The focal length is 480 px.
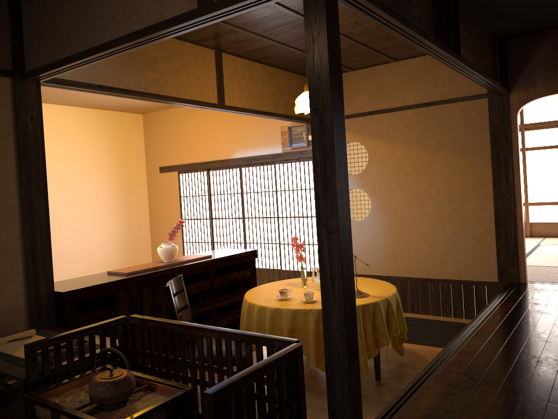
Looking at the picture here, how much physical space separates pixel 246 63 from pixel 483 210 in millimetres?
3065

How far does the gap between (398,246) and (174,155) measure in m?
4.10

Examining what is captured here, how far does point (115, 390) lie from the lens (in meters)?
2.04

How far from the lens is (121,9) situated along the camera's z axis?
8.80 ft

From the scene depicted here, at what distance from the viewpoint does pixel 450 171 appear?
18.0ft

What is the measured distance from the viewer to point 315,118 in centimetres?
199

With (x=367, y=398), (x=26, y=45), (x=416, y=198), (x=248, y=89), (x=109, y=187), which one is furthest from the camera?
(x=109, y=187)

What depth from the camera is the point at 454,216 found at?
5.49 meters

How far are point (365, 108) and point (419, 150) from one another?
88cm

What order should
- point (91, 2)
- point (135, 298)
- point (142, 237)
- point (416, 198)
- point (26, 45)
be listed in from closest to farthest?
point (91, 2) < point (26, 45) < point (135, 298) < point (416, 198) < point (142, 237)

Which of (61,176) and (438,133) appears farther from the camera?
(61,176)

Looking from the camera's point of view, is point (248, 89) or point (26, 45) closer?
point (26, 45)

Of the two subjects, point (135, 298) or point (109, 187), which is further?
point (109, 187)

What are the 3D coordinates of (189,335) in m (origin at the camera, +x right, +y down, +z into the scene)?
(-0.45, 0.70, 2.43)

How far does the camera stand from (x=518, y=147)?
5076mm

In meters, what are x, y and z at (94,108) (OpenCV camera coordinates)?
(-2.95, -1.39, 7.73)

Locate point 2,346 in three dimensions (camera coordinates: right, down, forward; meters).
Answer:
(-1.60, 0.87, 2.79)

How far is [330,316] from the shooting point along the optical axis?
1987 millimetres

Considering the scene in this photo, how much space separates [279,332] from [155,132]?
18.3 ft

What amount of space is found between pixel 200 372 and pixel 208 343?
0.17 m

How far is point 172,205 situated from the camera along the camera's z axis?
818 centimetres

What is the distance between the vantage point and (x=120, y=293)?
3742 millimetres

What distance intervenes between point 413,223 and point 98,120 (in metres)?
5.18
